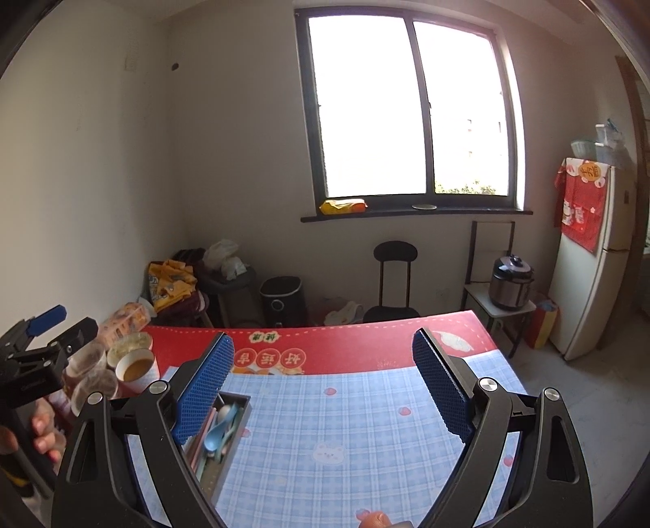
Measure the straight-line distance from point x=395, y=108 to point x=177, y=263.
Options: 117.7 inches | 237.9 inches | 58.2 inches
58.2 inches
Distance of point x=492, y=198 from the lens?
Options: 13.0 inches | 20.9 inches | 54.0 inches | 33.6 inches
54.0 inches
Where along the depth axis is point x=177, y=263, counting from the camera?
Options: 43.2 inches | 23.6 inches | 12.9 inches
43.2 inches
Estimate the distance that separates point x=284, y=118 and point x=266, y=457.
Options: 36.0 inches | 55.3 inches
55.3 inches
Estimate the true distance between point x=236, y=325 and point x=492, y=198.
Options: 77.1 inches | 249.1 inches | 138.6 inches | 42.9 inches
77.1 inches
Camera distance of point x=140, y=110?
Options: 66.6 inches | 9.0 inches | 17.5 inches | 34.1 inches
34.1 inches
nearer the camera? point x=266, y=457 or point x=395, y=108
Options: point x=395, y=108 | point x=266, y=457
point x=266, y=457
